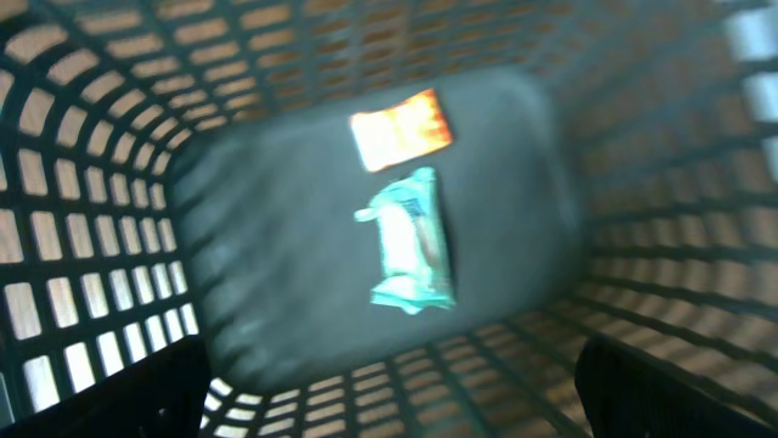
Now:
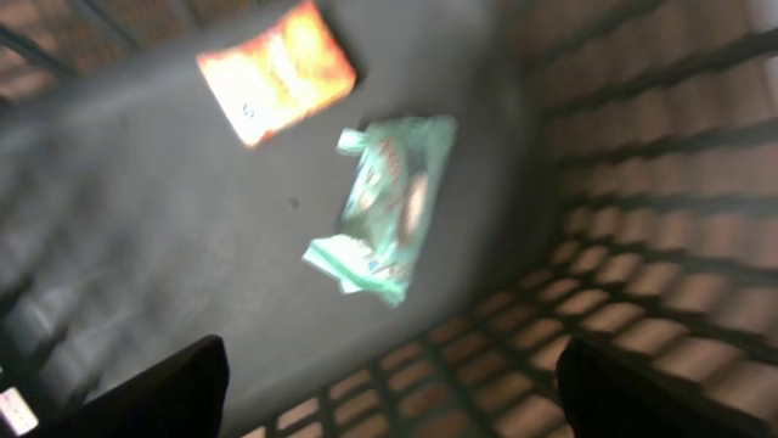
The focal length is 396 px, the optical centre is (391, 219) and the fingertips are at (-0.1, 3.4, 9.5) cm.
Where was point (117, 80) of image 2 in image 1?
[296, 121]
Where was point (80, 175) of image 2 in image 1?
[260, 175]
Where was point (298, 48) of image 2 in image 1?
[417, 116]
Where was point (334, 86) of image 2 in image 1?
[435, 144]
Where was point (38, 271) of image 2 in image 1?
[217, 233]
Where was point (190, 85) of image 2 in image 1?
[339, 130]
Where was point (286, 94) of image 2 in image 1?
[404, 143]
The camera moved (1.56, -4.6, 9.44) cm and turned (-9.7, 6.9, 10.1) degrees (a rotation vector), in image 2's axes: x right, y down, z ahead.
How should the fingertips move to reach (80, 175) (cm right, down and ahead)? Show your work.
In image 1: (260, 175)
Lens distortion: small
Without the rotation = (260, 175) rotated by (9.7, -6.9, -10.1) degrees = (187, 132)
Shift in x = 187 - 80 = 107 px
Pixels from centre = 187 - 391 = -204 px
Depth = (focal length * move right - pixels from centre * move ahead) / shift = (396 * 1.56 - (-204) * 9.44) / 107 = (617.76 - (-1925.76)) / 107 = 2543.52 / 107 = 23.8 cm
Right of the camera: about -19.0 cm
Down from the camera: about -2.7 cm
Offset = (right, down, depth) - fingertips = (-19.0, -2.7, 23.8) - (-0.1, 3.4, 9.5) = (-18.9, -6.1, 14.3) cm
Between the fingers? no
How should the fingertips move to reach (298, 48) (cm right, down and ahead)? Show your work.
In image 1: (417, 116)
Lens distortion: small
Without the rotation = (417, 116) rotated by (9.7, -6.9, -10.1) degrees = (344, 41)
Shift in x = 344 - 298 = 46 px
Pixels from centre = 344 - 391 = -47 px
Depth = (focal length * move right - pixels from centre * move ahead) / shift = (396 * 1.56 - (-47) * 9.44) / 46 = (617.76 - (-443.68)) / 46 = 1061.44 / 46 = 23.1 cm
Right of the camera = (x - centre x) * depth / focal length = (298 - 391) * 23.1 / 396 = -5.4 cm
Down from the camera = (y - centre y) * depth / focal length = (48 - 219) * 23.1 / 396 = -10.0 cm
Offset = (right, down, depth) - fingertips = (-5.4, -10.0, 23.1) - (-0.1, 3.4, 9.5) = (-5.3, -13.4, 13.6) cm
Between the fingers? no
